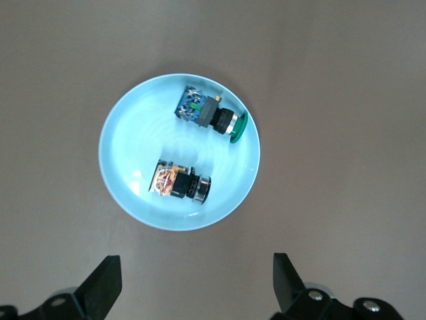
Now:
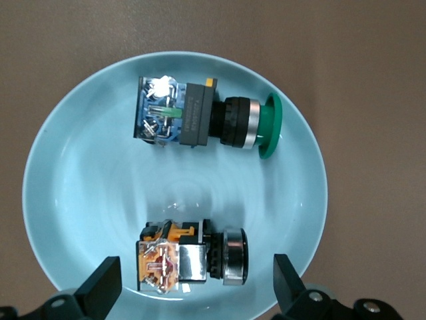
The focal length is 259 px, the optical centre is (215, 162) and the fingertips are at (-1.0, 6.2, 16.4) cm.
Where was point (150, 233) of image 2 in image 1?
[162, 163]
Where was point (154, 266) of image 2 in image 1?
[161, 180]
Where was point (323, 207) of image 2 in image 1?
[253, 178]
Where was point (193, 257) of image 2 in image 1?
[182, 181]
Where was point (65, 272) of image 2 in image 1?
[109, 171]
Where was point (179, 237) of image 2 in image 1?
[177, 170]
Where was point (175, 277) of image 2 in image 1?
[169, 189]
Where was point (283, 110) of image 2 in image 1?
[247, 122]
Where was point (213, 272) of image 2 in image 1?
[190, 192]
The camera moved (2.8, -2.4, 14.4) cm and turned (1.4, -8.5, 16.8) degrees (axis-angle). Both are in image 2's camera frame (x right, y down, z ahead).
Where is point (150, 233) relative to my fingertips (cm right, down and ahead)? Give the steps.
In image 1: (162, 163)
Lens distortion: small
Without the rotation = (162, 163) rotated by (-1.4, 8.5, -16.8) degrees = (204, 179)
Parallax in x = 204 - 150 = 54 px
Pixels from centre = 204 - 215 = -11 px
Depth = (focal length * move right - pixels from centre * move ahead) / parallax = (259 * 2.8 - (-11) * 14.4) / 54 = (725.2 - (-158.4)) / 54 = 883.6 / 54 = 16.4 cm
Right of the camera = (x - centre x) * depth / focal length = (150 - 215) * 16.4 / 259 = -4.1 cm
Down from the camera = (y - centre y) * depth / focal length = (233 - 162) * 16.4 / 259 = 4.5 cm
From the fingertips = (right, down, depth) - fingertips = (-4.1, 4.5, 16.4) - (-1.0, 6.2, 16.4) = (-3.1, -1.7, 0.0) cm
Between the fingers? maybe
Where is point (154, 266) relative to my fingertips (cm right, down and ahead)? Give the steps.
In image 1: (161, 180)
Lens distortion: small
Without the rotation = (161, 180) rotated by (-1.4, 8.5, -16.8) degrees = (208, 195)
Parallax in y = 195 - 266 = -71 px
Pixels from centre = 195 - 162 = 33 px
Depth = (focal length * move down - pixels from centre * move ahead) / parallax = (259 * (-2.4) - 33 * 14.4) / (-71) = (-621.6 - 475.2) / (-71) = -1096.8 / (-71) = 15.4 cm
Right of the camera = (x - centre x) * depth / focal length = (154 - 215) * 15.4 / 259 = -3.6 cm
Down from the camera = (y - centre y) * depth / focal length = (266 - 162) * 15.4 / 259 = 6.2 cm
From the fingertips = (right, down, depth) - fingertips = (-3.6, 6.2, 15.4) - (-1.0, 6.2, 16.4) = (-2.6, 0.0, -1.0) cm
Between the fingers? maybe
